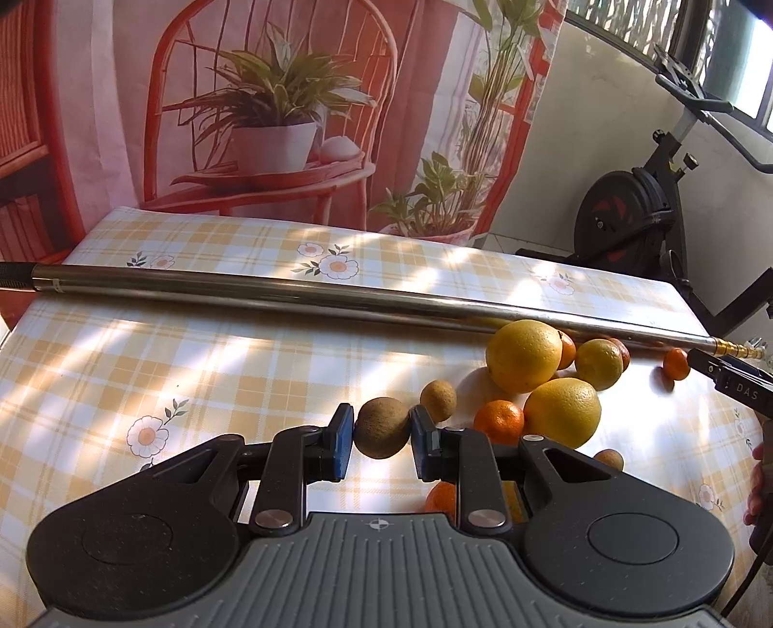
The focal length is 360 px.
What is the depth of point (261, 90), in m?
0.413
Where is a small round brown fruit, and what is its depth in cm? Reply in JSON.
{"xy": [438, 395], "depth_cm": 23.1}
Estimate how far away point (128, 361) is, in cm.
22.7
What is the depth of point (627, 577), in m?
0.037
